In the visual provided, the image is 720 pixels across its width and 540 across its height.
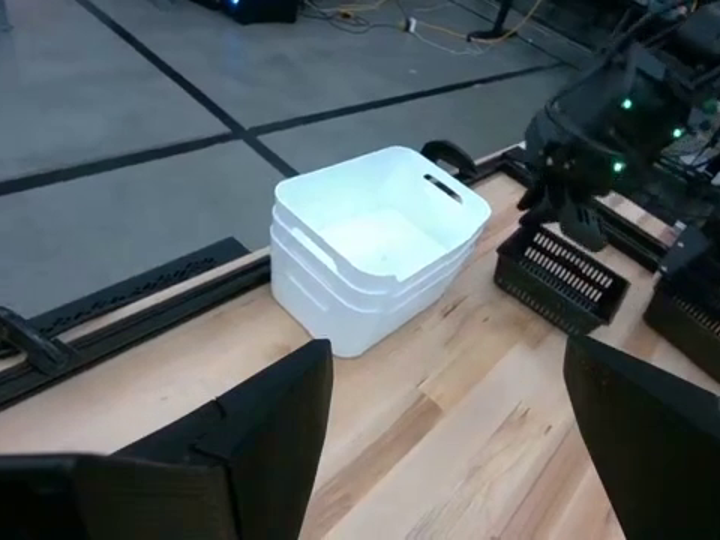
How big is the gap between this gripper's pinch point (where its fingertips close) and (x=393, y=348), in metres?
0.40

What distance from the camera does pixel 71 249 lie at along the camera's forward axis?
5.353 ft

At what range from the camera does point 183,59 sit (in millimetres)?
2742

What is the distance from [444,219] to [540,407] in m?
0.23

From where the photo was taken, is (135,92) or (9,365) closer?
(9,365)

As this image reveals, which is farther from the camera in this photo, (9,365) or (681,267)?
(681,267)

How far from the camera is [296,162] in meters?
2.28

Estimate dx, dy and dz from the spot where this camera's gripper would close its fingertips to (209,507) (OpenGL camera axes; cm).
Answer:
(-3.7, -0.7, 5.1)

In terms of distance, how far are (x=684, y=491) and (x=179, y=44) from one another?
10.751 feet

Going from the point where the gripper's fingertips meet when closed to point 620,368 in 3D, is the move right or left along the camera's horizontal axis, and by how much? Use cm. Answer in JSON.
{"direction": "right", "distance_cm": 2.6}

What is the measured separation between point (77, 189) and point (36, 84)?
2.544ft

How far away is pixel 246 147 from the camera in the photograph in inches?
89.74

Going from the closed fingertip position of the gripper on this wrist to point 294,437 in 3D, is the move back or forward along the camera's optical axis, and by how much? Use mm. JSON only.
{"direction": "back", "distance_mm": 26}

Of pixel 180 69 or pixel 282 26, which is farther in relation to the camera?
pixel 282 26

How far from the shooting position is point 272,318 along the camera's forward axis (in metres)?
0.49

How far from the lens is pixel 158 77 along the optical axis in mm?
2548

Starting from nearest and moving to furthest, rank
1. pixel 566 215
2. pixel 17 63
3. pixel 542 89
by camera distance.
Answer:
pixel 566 215 < pixel 17 63 < pixel 542 89

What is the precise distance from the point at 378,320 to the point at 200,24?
3.27 metres

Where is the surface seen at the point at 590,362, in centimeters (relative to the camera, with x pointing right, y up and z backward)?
(4.4, -1.8, -8.9)

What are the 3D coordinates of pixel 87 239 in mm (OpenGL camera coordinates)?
(-891, 101, -1679)

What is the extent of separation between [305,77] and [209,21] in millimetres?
805

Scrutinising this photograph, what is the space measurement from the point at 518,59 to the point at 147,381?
15.404 ft

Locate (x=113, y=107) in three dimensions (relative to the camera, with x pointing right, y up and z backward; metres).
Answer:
(-1.093, 0.725, -2.265)

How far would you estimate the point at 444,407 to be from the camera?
18.12 inches

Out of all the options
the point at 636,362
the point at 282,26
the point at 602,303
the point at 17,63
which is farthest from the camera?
the point at 282,26

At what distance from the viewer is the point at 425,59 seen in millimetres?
3700

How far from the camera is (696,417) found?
0.06m
